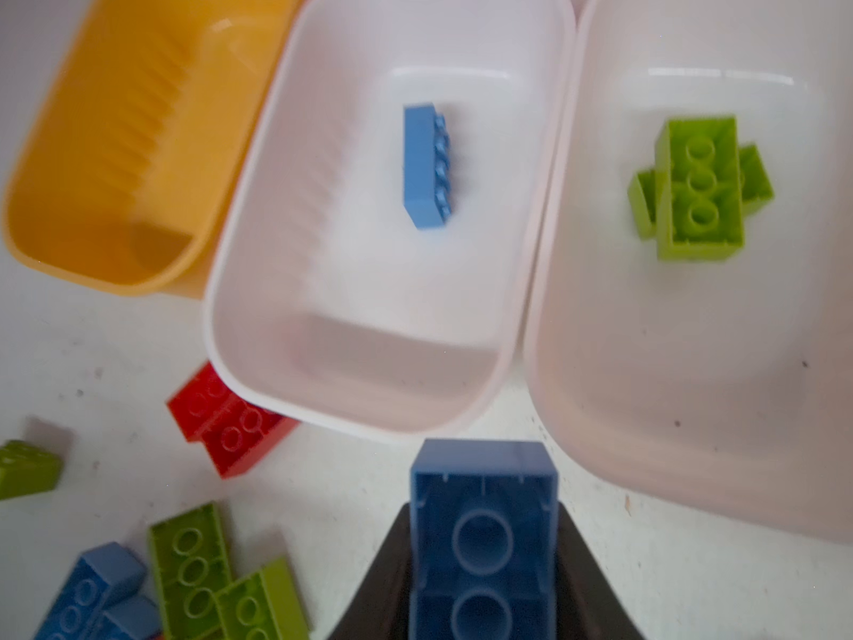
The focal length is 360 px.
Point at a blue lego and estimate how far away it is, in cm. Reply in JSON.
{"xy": [482, 485], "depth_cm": 7.6}
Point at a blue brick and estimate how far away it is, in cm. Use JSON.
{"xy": [105, 578], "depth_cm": 21.9}
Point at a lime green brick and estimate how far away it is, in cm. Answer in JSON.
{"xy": [258, 603], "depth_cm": 19.9}
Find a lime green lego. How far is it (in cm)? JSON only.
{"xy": [191, 567], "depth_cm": 21.1}
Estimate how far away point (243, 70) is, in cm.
29.8
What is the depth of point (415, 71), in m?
0.258
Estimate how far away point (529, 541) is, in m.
0.076
